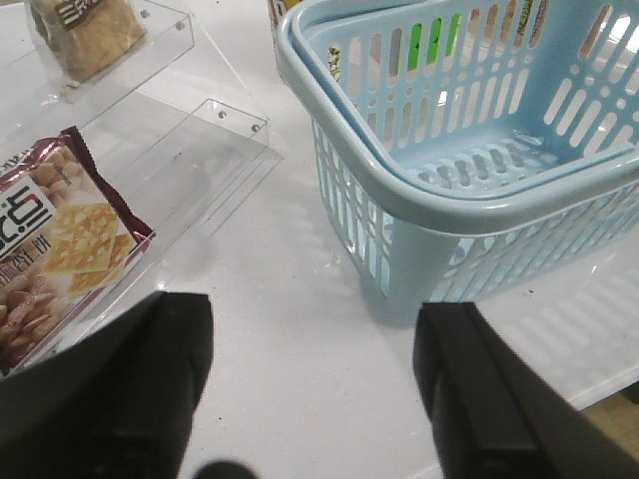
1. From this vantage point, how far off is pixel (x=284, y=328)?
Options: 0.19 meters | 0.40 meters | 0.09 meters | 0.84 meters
0.40 meters
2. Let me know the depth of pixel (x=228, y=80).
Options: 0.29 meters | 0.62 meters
0.62 meters
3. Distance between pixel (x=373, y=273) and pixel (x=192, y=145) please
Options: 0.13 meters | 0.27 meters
0.27 meters
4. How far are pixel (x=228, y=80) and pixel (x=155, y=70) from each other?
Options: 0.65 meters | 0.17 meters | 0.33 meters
0.17 meters
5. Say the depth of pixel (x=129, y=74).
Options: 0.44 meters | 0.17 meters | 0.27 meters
0.44 meters
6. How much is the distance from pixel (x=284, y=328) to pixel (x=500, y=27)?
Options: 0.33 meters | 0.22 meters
0.33 meters
